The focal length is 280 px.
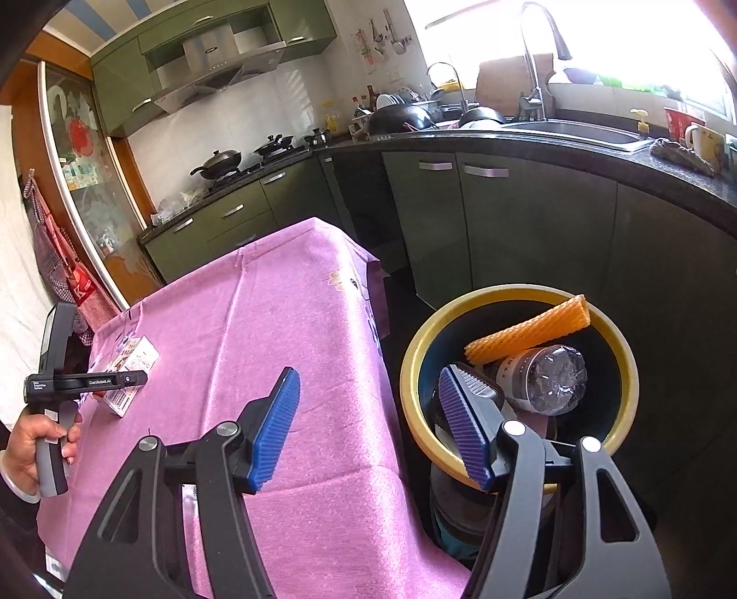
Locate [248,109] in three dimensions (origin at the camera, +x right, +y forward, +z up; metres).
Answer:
(-0.916, 1.694, 1.519)

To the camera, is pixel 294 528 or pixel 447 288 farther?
pixel 447 288

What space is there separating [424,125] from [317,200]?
1006 millimetres

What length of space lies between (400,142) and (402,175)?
12.7 centimetres

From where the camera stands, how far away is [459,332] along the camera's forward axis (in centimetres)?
31.4

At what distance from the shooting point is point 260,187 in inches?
63.17

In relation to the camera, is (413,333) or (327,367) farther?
(413,333)

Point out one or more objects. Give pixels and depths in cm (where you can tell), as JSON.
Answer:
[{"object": "dark counter", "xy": [576, 152], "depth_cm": 31.0}, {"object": "yellow-rimmed trash bin", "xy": [622, 350]}, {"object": "orange foam sleeve", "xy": [530, 334], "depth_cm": 24.2}, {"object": "plastic bottle", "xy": [548, 378], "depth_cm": 20.3}, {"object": "carton", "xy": [140, 356], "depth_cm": 29.0}]

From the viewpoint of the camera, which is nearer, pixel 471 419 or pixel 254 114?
pixel 471 419

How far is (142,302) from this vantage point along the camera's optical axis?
0.465m

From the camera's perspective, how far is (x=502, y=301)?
0.305 metres

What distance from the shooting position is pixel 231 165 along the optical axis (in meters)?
1.642

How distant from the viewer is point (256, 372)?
0.808 feet

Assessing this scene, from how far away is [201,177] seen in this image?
1.777 metres

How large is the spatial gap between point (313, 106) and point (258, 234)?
1.197m

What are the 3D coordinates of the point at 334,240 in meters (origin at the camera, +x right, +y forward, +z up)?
(-0.048, 0.422, 0.097)

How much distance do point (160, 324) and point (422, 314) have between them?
3.477ft

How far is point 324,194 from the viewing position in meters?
1.779
